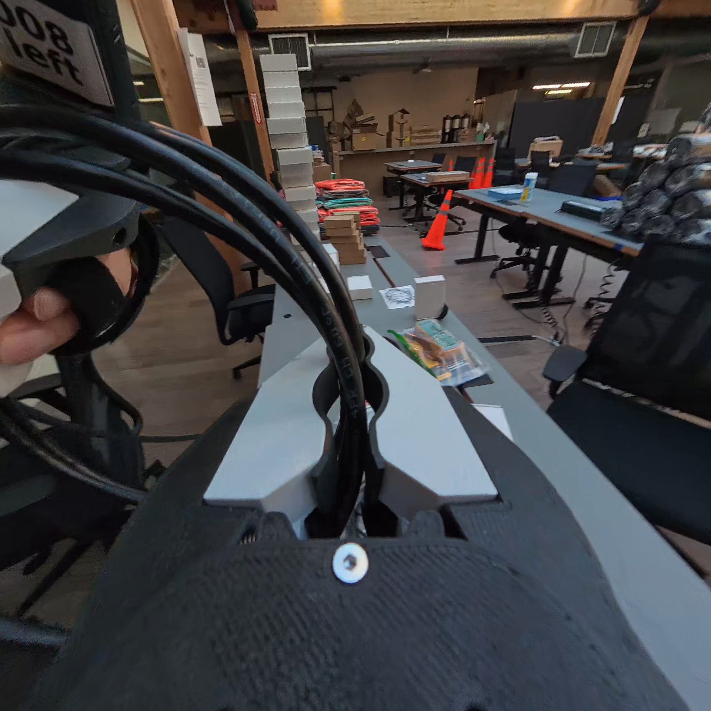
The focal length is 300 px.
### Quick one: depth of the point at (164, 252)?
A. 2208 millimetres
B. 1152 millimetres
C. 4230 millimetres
C

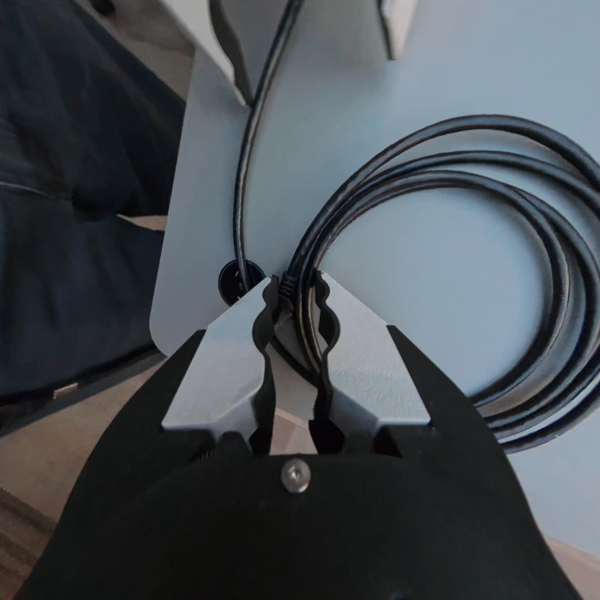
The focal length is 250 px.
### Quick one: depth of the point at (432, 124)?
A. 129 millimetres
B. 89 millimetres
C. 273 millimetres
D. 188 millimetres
A

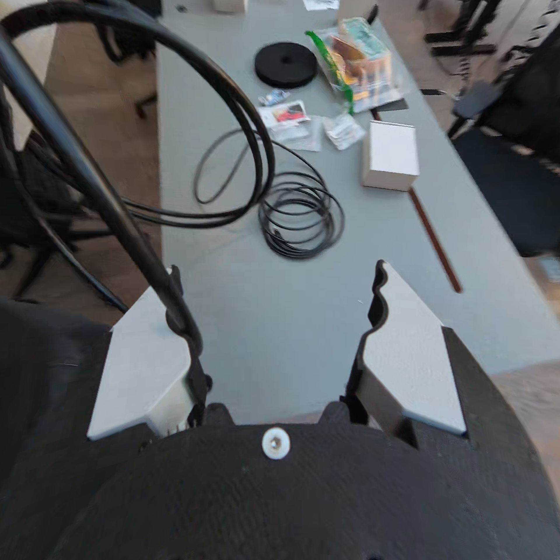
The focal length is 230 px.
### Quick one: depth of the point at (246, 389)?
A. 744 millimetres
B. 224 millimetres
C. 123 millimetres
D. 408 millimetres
D

